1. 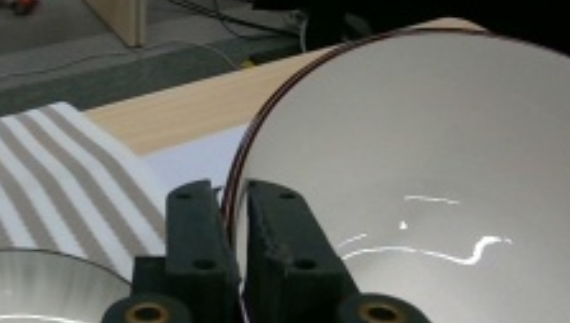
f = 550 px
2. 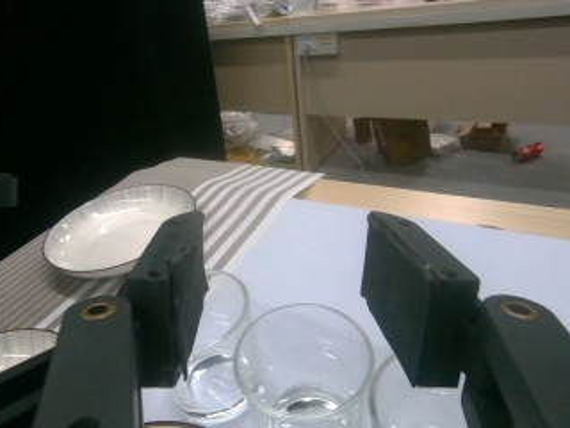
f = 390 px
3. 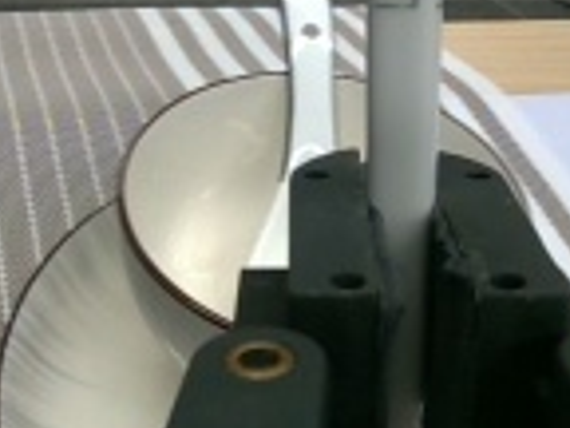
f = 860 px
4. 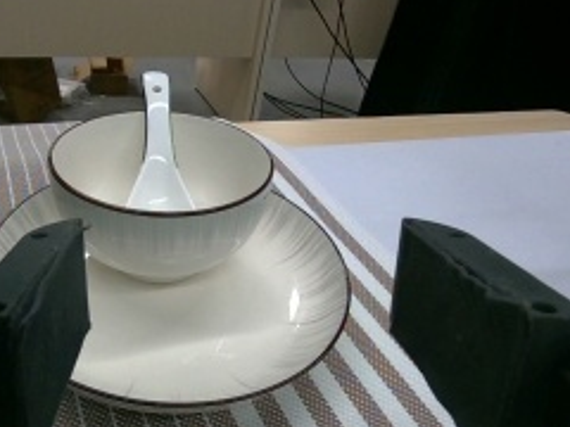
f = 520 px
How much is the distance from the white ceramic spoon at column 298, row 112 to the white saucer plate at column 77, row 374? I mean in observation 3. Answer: Around 10.3 centimetres.
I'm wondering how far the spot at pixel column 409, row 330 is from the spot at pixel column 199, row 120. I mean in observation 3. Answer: Around 17.6 centimetres.
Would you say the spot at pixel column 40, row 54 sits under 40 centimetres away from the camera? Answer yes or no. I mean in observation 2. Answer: No.
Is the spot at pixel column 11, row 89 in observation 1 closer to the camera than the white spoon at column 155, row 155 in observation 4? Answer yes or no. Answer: No.
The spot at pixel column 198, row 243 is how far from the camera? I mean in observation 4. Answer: Around 23.0 centimetres.
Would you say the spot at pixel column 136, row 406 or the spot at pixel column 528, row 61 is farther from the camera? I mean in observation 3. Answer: The spot at pixel column 528, row 61.
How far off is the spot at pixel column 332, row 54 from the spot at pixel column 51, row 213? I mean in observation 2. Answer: Around 124.3 centimetres.
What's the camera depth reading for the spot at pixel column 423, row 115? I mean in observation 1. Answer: Around 13.8 centimetres.
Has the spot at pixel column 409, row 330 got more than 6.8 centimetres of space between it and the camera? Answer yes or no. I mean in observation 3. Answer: Yes.
